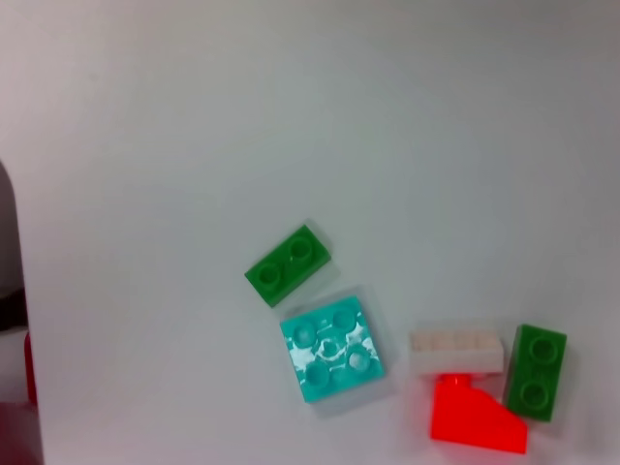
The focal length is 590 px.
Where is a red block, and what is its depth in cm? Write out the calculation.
Position in the image: (477, 419)
Opposite edges: (432, 404), (521, 419)
Apparent span = sqrt((521 - 432)**2 + (419 - 404)**2) = 90 px
Actual span ~ 3.0 cm
Distance = focal length * actual span / apparent span = 590 * 3.0 / 90 = 19.7 cm
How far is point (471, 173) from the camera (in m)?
0.236
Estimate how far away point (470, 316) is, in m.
0.223
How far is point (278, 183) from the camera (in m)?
0.246
